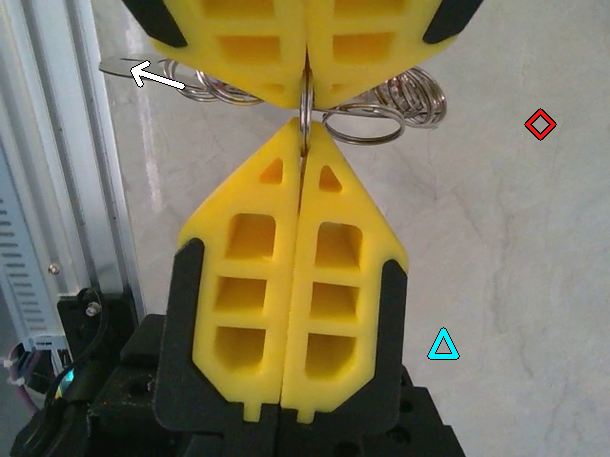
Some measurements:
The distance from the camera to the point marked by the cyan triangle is 17.1 inches.
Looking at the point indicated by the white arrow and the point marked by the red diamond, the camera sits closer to the point indicated by the white arrow.
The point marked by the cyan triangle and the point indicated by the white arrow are 16.3 inches apart.
